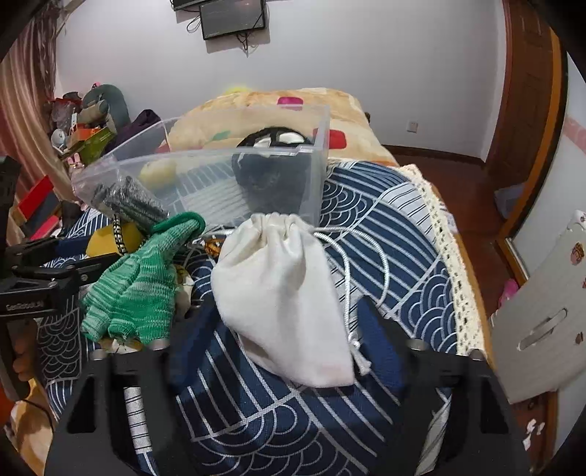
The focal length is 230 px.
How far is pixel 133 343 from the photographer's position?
10.2 cm

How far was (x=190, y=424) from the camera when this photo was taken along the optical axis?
0.088 metres

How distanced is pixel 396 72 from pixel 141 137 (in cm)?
162.5

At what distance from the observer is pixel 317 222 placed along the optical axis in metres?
0.166

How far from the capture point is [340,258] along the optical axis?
0.540 feet

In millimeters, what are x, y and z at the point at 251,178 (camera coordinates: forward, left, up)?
(150, 24, 45)

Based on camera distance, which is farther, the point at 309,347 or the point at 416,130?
the point at 416,130

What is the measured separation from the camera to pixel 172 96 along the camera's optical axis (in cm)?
121.8

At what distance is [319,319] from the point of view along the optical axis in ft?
0.332

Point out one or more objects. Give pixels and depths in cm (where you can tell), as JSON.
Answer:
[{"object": "beige blanket", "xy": [329, 99], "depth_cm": 66.6}, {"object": "clear bin", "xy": [319, 183]}, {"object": "white drawstring pouch", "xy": [282, 304], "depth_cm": 10.0}, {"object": "white case", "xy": [542, 330]}]

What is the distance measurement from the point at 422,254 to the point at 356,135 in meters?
0.490

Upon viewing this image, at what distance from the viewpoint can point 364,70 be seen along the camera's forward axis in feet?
3.632

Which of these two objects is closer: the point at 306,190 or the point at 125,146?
the point at 306,190

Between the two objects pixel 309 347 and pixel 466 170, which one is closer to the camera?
pixel 309 347

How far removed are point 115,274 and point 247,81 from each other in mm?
1542

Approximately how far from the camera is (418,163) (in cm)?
147.2

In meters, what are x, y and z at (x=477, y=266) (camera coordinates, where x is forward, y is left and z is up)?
(0.825, -0.951, -0.116)

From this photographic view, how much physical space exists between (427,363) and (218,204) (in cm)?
17.3
